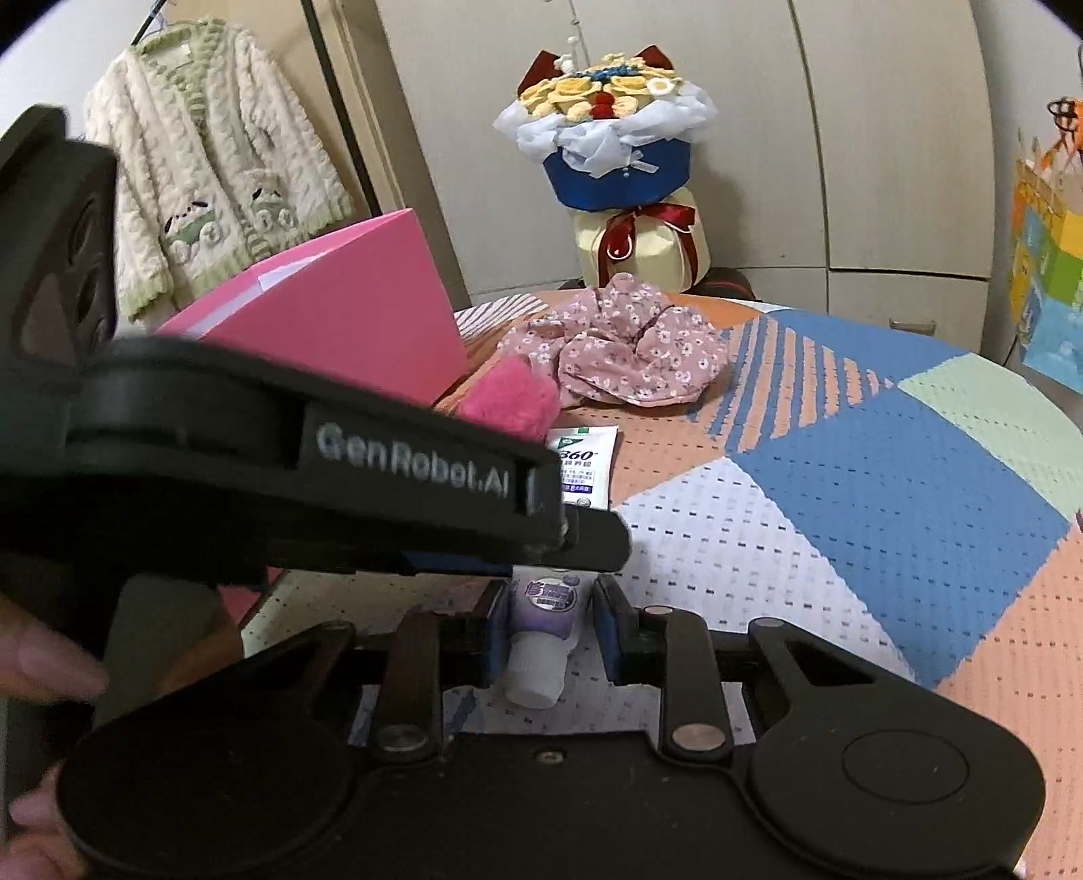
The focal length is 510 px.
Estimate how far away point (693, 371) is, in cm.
22.7
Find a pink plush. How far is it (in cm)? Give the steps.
Pixel: (516, 401)
Edges: (478, 379), (553, 422)
Apparent size = √((553 - 478)² + (422 - 379)²) = 86 px
True size ≈ 3.8 cm
Depth = focal length · true size / apparent size = 510 · 3.8 / 86 = 22.5 cm
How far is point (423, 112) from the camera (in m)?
0.74
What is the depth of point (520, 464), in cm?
8.1
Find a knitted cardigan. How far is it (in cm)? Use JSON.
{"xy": [227, 179], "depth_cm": 74.0}
